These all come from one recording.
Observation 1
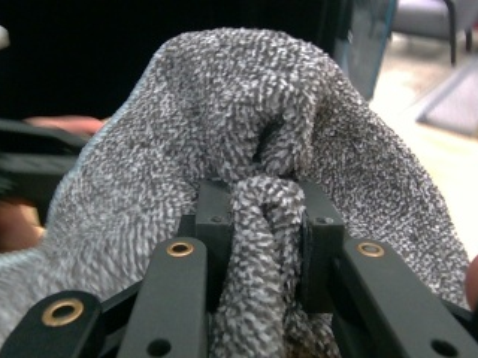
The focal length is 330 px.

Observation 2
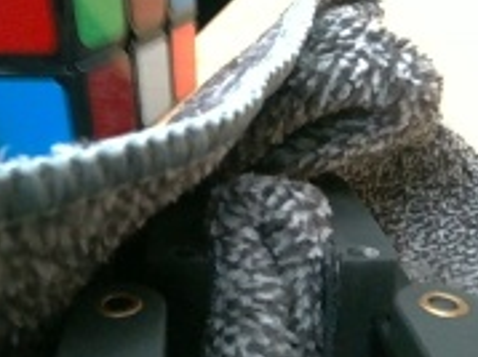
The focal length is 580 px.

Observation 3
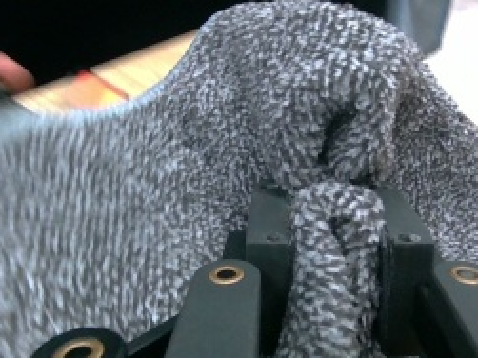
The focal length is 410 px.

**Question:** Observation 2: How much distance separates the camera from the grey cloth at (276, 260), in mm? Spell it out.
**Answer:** eighty-four millimetres

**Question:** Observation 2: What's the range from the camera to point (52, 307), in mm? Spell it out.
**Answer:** sixty-nine millimetres

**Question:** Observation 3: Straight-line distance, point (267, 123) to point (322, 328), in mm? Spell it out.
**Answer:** forty-five millimetres

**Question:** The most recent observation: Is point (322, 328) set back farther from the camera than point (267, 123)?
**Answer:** no

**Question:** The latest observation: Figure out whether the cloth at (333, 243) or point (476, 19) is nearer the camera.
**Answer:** the cloth at (333, 243)

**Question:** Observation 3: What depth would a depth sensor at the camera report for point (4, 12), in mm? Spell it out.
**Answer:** seven hundred forty-nine millimetres

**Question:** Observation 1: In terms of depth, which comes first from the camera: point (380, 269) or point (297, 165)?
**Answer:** point (380, 269)

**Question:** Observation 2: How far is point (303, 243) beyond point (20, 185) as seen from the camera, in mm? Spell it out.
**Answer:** twenty-five millimetres

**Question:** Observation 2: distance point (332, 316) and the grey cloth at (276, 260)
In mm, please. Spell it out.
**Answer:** eleven millimetres

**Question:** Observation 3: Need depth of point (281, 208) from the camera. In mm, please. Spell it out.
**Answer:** eighty-eight millimetres

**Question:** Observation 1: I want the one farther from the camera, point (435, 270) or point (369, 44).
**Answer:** point (369, 44)

